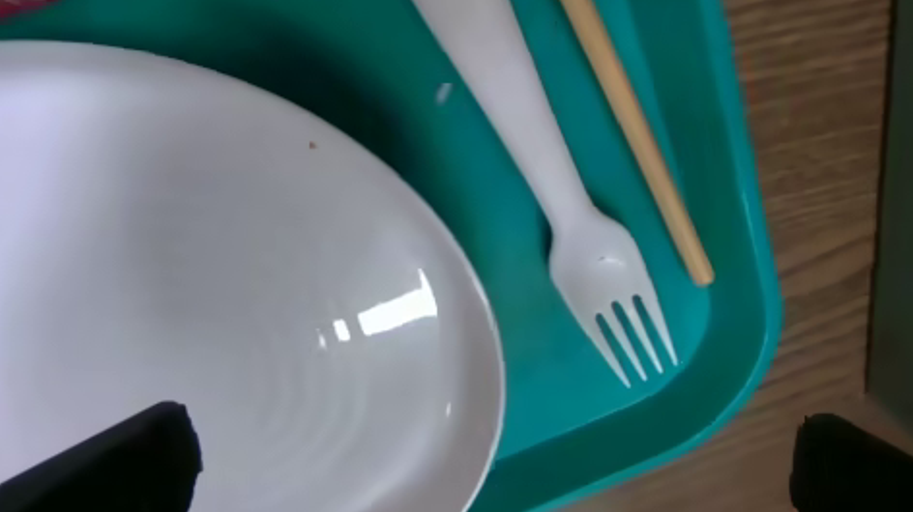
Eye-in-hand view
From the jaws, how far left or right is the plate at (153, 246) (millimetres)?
left: 86
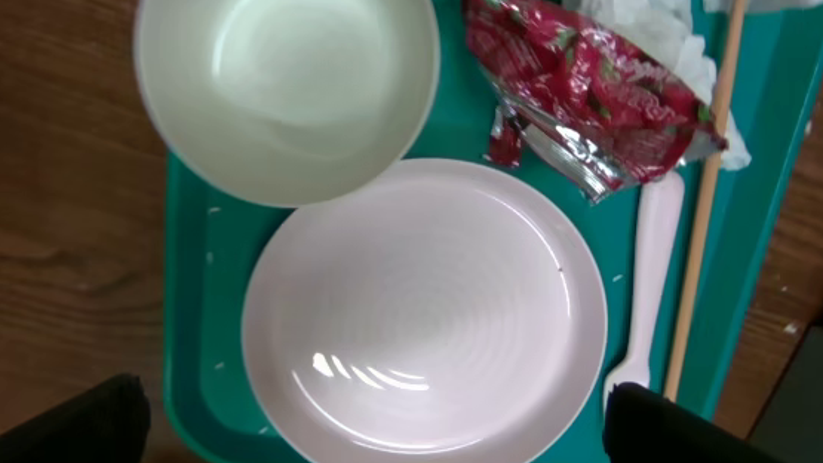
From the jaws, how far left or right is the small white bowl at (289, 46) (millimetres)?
left: 42
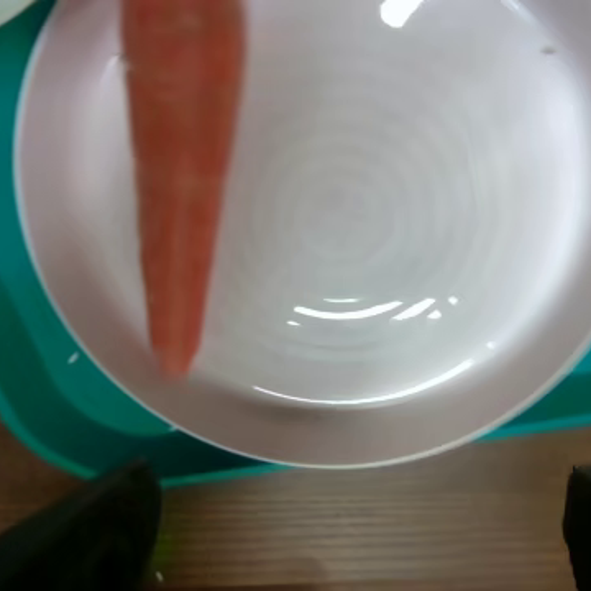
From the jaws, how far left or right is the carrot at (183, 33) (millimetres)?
left: 50
